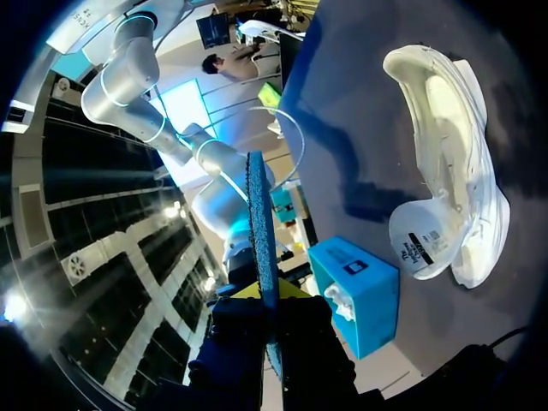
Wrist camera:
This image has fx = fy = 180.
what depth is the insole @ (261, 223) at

7.3 cm

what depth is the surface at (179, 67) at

166.3 cm

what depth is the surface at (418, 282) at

27.1 cm

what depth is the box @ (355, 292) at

34.0 cm

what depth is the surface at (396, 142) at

24.8 cm

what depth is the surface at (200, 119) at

155.0 cm

